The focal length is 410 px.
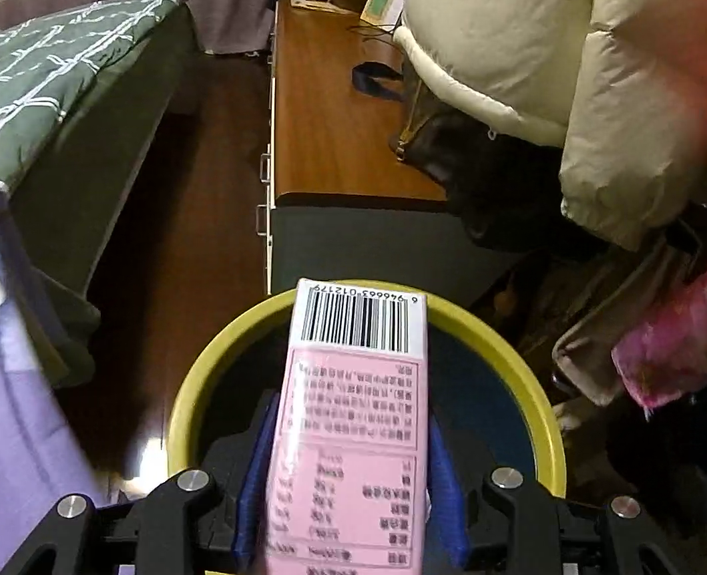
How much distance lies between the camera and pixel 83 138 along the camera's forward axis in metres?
0.722

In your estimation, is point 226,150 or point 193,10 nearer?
point 226,150

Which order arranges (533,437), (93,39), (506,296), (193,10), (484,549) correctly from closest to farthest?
(484,549), (533,437), (506,296), (93,39), (193,10)

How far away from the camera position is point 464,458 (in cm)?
8.5

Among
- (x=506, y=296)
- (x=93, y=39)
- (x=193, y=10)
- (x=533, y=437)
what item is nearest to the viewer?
(x=533, y=437)

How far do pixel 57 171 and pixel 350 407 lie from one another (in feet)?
2.718

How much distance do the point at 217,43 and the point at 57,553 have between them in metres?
2.817

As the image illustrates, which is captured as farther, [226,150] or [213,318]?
[226,150]

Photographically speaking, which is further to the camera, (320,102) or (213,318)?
(213,318)

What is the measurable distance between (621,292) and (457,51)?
22.5cm

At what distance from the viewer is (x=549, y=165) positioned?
0.321 meters

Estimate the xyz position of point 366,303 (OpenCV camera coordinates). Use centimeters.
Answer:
(0.4, 0.4, 11.5)

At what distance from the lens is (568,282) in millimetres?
488

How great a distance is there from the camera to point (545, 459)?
21.9 cm

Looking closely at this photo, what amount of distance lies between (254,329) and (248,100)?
6.896ft

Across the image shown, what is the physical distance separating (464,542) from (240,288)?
1181 mm

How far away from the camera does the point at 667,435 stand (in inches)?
10.42

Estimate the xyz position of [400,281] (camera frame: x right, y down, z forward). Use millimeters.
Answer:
(78, -10, 679)

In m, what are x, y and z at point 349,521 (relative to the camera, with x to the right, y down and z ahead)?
(-0.001, 0.050, 0.078)

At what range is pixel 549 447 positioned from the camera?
22.0 cm

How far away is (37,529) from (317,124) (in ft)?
2.315

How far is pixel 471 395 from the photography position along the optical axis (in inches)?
11.23

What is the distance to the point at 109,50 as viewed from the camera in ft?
2.874
